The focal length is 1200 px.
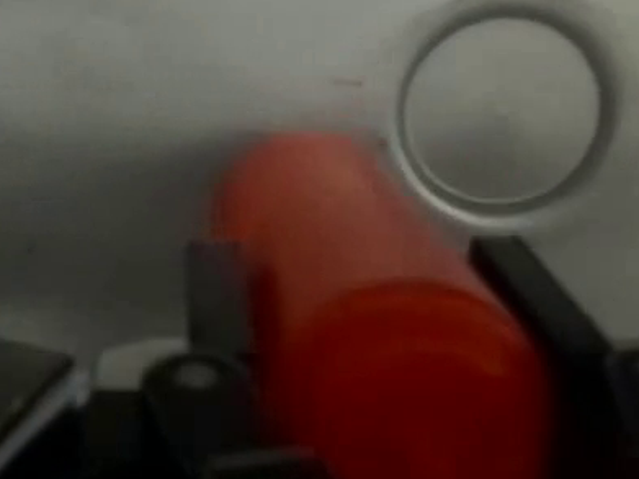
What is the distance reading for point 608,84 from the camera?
215mm

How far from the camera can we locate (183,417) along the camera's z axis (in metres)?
0.12

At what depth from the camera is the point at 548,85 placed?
0.21 meters

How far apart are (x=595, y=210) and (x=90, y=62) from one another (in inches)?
3.66

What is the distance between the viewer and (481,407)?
0.13m

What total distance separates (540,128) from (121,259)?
0.255ft

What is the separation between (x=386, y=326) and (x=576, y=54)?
97 mm

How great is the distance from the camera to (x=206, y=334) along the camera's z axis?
137mm

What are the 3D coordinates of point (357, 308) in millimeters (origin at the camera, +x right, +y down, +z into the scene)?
(4, 7, 134)

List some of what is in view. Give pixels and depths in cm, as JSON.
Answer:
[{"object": "red sauce bottle", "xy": [393, 357], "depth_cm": 13.1}, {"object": "round drain", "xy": [504, 110], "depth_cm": 21.4}]

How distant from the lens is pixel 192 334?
0.14 meters

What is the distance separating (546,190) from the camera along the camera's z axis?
0.22 m

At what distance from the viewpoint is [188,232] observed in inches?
8.49

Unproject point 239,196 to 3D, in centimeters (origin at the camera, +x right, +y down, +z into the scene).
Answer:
(-1.3, -0.7, 18.8)

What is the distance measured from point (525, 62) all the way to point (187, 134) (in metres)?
0.06
